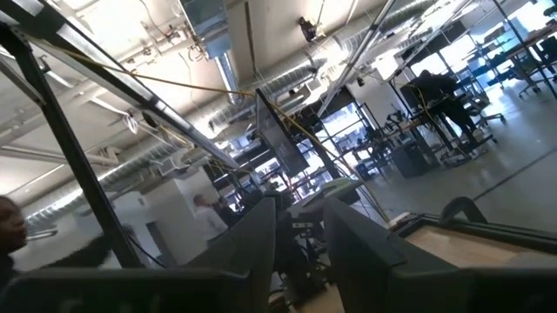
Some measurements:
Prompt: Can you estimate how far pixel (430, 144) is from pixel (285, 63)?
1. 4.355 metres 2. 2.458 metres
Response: 2.

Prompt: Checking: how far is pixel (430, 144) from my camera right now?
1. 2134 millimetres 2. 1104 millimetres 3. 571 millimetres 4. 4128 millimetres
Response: 4.

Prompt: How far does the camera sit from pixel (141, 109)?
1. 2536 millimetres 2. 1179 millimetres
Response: 1.

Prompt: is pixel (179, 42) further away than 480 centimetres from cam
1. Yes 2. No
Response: 2.

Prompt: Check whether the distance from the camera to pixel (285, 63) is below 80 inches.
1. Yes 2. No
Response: 2.

